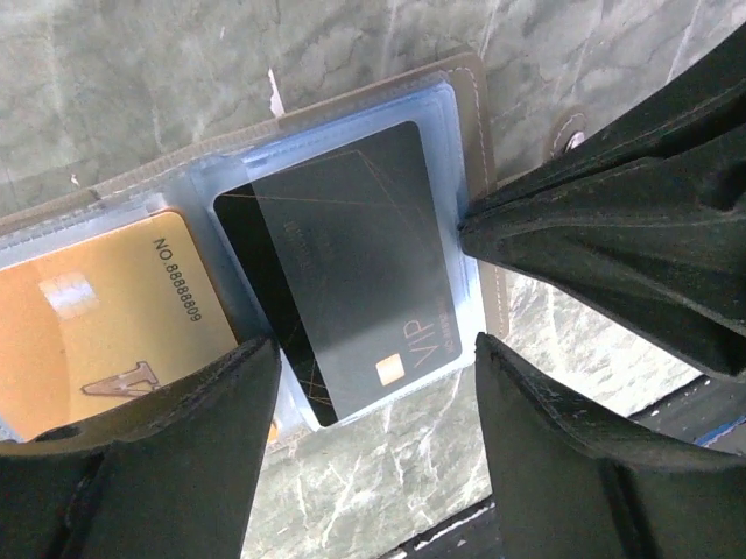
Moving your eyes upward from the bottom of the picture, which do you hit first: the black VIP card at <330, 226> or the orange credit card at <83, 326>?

the orange credit card

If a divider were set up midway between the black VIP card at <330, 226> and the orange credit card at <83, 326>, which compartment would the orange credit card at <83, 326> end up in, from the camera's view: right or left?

left

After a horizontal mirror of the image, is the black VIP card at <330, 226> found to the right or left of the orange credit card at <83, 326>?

left

